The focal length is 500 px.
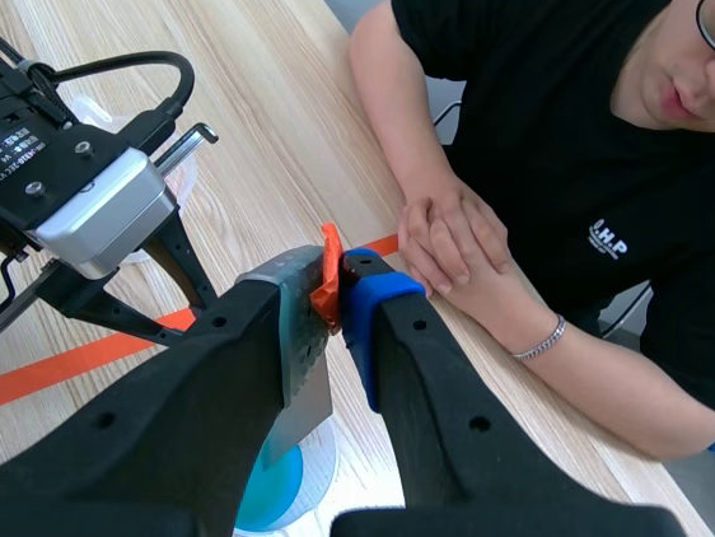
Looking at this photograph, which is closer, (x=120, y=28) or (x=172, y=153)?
(x=172, y=153)

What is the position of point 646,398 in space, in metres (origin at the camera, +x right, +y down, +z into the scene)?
(0.293, 0.133, 0.490)

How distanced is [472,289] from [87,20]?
0.49 meters

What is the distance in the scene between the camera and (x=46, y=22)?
1.657 ft

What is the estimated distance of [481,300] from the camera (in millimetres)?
494

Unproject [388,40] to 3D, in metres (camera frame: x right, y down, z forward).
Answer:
(0.039, -0.283, 0.606)

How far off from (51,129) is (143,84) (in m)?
0.34

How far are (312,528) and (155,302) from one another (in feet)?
0.70

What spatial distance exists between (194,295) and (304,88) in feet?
1.35

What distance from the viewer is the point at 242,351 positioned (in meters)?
0.09

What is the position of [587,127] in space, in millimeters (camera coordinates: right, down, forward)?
(252, -154, 528)

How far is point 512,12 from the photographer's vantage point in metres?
0.54

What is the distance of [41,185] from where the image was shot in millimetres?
180

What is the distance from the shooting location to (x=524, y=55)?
54.8 cm

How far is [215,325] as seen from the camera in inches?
3.61

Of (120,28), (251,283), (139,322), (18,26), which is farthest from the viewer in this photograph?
(120,28)

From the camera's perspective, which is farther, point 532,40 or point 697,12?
point 532,40

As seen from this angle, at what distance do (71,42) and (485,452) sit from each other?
59.3 centimetres

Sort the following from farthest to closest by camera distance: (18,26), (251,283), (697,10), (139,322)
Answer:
(18,26)
(697,10)
(139,322)
(251,283)

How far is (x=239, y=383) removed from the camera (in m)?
0.09

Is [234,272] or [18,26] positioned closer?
[234,272]

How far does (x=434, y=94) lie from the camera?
2.864 ft

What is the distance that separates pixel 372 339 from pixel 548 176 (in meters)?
0.54
